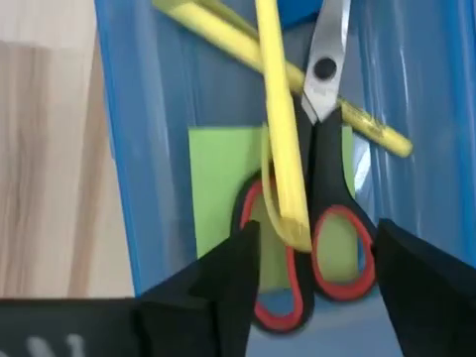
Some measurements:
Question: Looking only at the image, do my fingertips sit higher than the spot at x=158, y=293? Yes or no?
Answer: yes

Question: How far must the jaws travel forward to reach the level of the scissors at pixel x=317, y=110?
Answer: 1.3 in

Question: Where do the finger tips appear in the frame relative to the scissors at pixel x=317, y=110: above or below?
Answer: below

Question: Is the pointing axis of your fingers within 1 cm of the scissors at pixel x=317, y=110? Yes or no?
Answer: no

